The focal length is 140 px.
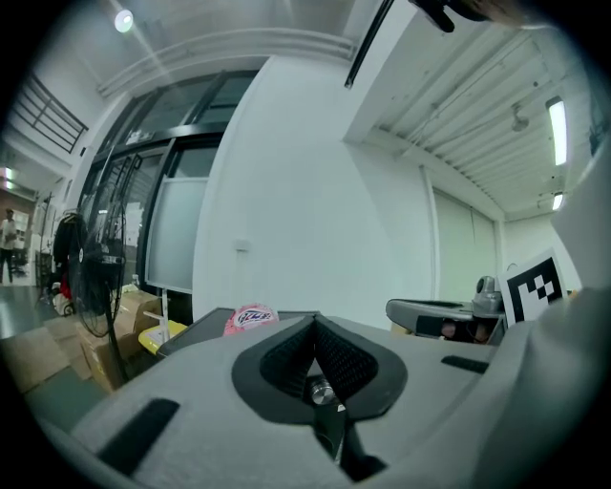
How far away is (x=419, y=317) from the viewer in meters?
0.13

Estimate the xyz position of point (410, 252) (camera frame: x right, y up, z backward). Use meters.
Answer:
(1.013, -0.082, -1.282)

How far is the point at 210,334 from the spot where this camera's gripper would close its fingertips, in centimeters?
56.4

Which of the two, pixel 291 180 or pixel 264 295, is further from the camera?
pixel 291 180

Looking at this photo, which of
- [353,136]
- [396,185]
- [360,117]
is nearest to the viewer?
[360,117]

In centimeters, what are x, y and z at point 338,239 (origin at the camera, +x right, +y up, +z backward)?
(23.6, 4.3, -115.5)

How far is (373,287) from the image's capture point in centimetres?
116.9

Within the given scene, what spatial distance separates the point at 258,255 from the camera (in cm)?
103.6

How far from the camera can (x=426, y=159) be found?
1399 mm

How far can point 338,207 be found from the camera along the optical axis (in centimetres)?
118.4

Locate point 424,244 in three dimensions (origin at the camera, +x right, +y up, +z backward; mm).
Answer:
(1259, 5, -1337)

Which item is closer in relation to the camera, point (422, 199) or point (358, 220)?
point (358, 220)

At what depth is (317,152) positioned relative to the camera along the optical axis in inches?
47.63

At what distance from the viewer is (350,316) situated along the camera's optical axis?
1.11 meters

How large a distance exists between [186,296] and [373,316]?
6.129 ft

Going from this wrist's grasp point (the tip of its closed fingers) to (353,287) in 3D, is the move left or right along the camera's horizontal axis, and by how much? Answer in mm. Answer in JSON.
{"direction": "right", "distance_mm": 358}

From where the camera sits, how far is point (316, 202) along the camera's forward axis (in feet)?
3.79

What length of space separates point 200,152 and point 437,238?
3.15m

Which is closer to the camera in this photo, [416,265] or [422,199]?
[416,265]

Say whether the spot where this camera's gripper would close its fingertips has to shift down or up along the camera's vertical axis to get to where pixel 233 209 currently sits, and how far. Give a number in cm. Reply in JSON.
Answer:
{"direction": "up", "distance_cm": 32.6}

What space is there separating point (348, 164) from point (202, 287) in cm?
163.3

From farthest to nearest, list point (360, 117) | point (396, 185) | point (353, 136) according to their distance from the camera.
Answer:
point (396, 185) > point (353, 136) > point (360, 117)

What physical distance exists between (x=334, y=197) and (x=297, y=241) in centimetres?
49.6

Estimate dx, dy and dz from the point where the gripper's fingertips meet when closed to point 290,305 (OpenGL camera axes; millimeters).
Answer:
(-149, -406, -929)

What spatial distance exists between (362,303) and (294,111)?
2.04 m

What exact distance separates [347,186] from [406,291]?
1163 millimetres

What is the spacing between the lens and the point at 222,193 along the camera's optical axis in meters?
1.03
